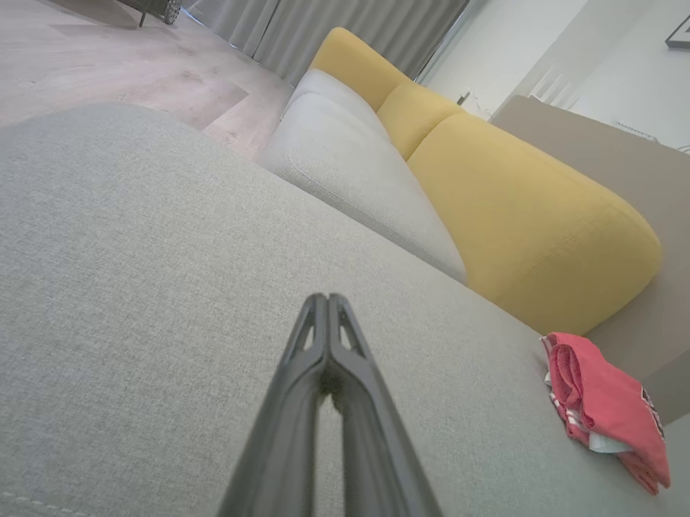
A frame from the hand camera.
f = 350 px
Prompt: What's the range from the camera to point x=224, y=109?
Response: 5.6 feet, roughly.

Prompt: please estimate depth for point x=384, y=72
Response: 8.2 feet from the camera.

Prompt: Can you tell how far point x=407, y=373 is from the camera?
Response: Point x=407, y=373 sits about 1.1 feet away.

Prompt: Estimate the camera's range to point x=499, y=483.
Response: Looks like 1.0 feet.

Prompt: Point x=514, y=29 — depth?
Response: I'd say 6.8 feet.

